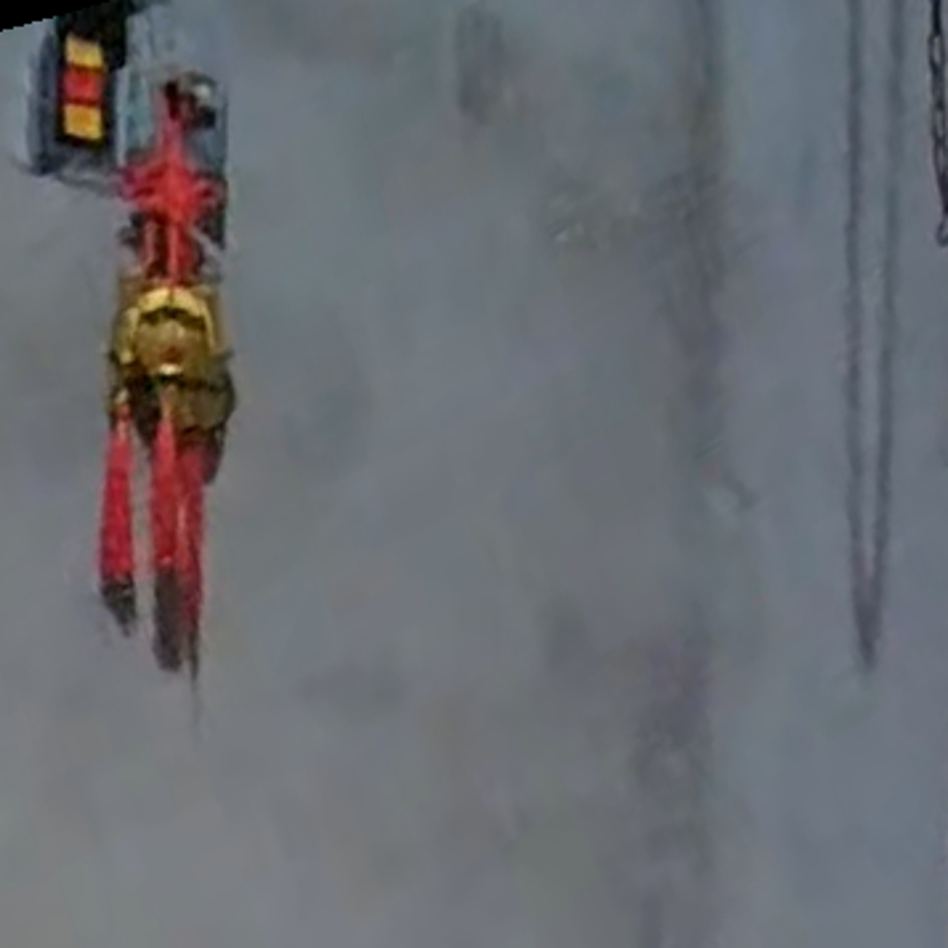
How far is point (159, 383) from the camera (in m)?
0.91
